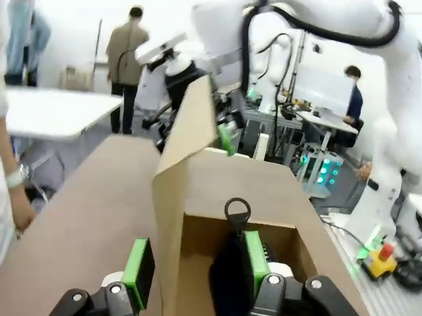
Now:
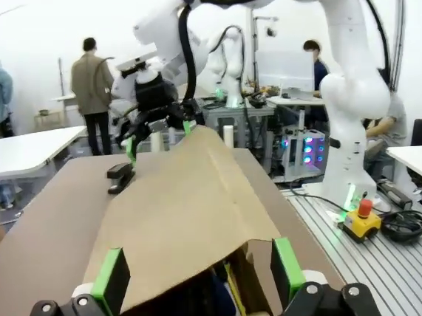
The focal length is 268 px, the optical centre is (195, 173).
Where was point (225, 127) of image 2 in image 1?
[262, 134]
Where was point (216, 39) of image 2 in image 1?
[266, 42]
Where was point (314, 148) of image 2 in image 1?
[329, 171]
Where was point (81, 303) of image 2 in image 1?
on the gripper
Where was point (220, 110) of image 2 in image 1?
[252, 112]
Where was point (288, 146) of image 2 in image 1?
[306, 163]
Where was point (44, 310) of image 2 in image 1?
on the gripper
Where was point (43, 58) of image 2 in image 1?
[82, 17]
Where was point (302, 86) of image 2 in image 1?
[335, 109]
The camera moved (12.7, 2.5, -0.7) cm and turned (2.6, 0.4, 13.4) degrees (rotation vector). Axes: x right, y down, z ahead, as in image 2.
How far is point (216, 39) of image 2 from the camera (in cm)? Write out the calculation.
Match in image 1: (266, 42)
Lens distortion: too large to triangulate
Depth ≈ 202.3 cm
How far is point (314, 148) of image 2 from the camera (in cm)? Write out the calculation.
Match in image 1: (329, 171)
Lens distortion: too large to triangulate
Depth ≈ 253.6 cm
